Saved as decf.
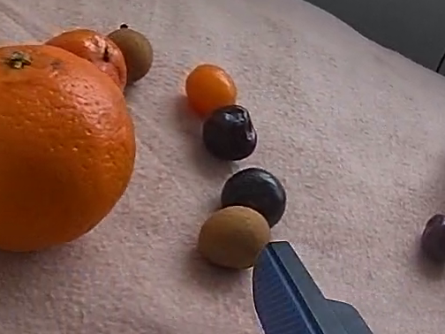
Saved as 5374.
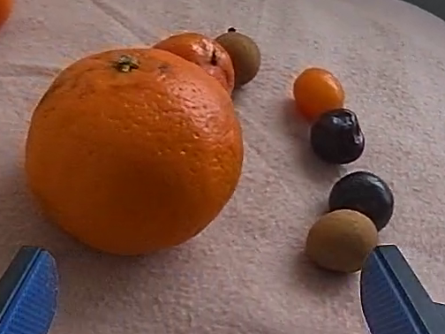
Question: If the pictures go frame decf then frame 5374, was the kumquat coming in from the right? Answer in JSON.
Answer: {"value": "no"}

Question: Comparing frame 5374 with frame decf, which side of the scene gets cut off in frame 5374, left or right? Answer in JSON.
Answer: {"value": "right"}

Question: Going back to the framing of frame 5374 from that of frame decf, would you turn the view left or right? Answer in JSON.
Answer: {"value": "left"}

